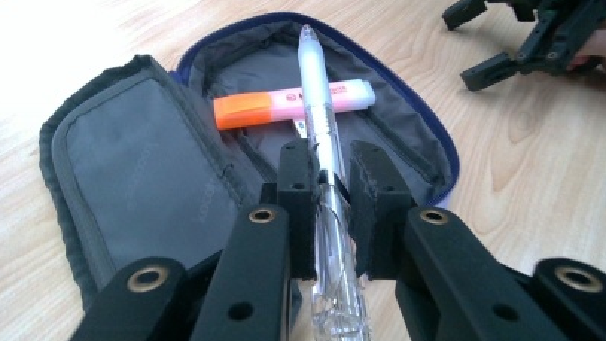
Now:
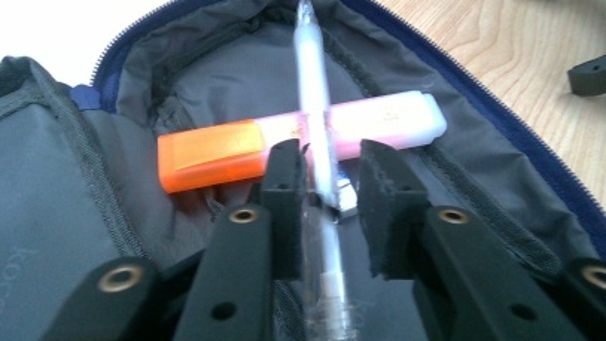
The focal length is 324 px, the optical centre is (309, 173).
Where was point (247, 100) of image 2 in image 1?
[262, 87]
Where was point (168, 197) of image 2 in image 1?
[219, 132]
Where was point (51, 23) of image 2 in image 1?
[135, 41]
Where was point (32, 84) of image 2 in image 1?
[146, 69]
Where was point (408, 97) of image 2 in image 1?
[354, 82]
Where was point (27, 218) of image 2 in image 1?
[151, 132]
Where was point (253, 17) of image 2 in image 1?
[266, 39]
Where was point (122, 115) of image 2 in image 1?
[192, 89]
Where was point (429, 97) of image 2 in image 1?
[366, 83]
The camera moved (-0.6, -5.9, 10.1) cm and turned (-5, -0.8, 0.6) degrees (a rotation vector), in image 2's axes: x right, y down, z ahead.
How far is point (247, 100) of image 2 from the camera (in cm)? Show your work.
Same point in image 1: (262, 87)
Lens distortion: small
Without the rotation = (262, 87) rotated by (5, 0.8, -0.6) degrees = (264, 57)
Disparity in y = 57 - 100 = -43 px
Pixels from centre = 57 - 173 = -116 px
Depth = (focal length · move down - pixels from centre · move ahead) / disparity = (324 · (-5.9) - (-116) · 10.1) / (-43) = (-1911.6 - (-1171.6)) / (-43) = -740 / (-43) = 17.2 cm
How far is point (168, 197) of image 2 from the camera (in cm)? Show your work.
Same point in image 1: (219, 132)
Lens distortion: small
Without the rotation = (219, 132) rotated by (5, 0.8, -0.6) degrees = (222, 104)
Disparity in y = 104 - 197 = -93 px
Pixels from centre = 104 - 173 = -69 px
Depth = (focal length · move down - pixels from centre · move ahead) / disparity = (324 · (-5.9) - (-69) · 10.1) / (-93) = (-1911.6 - (-696.9)) / (-93) = -1214.7 / (-93) = 13.1 cm
